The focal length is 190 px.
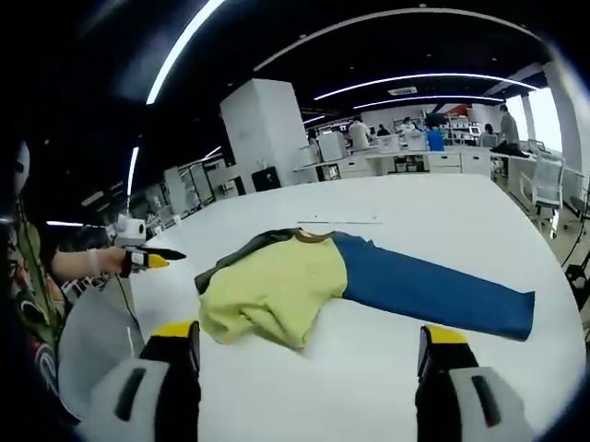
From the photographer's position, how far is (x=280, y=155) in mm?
2862

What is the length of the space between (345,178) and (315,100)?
12.912 ft

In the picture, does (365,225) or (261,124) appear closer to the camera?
(365,225)

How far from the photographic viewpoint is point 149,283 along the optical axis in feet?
1.657

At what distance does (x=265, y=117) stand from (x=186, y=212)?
160.87 inches

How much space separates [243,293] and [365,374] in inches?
9.78

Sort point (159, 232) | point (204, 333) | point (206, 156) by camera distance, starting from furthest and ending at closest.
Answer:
point (206, 156), point (159, 232), point (204, 333)

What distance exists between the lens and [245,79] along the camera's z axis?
236.9 cm

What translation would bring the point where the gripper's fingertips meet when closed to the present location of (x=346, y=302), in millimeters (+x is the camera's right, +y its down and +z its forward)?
(47, 46, 144)

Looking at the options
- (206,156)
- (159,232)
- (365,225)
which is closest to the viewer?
(365,225)

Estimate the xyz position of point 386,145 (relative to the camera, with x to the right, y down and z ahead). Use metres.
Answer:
(0.961, -1.078, 2.021)

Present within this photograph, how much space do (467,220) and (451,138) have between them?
600.0 cm

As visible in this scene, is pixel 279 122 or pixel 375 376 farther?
pixel 279 122

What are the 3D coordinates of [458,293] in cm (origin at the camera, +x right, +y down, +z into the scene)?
(21.4, 8.3, 20.3)

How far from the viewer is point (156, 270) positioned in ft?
1.967

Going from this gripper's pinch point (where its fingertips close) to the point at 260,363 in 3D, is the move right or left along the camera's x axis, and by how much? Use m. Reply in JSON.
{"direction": "left", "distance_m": 0.071}

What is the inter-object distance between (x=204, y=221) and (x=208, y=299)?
40.34 inches

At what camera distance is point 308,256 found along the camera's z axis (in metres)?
0.414

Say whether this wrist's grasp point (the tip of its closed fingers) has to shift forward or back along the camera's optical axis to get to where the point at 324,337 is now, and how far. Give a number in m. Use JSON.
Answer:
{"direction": "forward", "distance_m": 0.097}

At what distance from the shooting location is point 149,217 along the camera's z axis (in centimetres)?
414.8

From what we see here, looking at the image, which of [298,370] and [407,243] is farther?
[407,243]

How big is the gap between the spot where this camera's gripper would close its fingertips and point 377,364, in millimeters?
116

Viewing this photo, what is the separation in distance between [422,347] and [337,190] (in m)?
0.893

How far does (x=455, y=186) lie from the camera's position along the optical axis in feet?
1.910

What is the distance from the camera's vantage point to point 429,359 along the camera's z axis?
61 mm

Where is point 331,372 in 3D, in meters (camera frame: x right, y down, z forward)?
(0.027, 0.153, 0.175)

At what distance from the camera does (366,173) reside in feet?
7.467
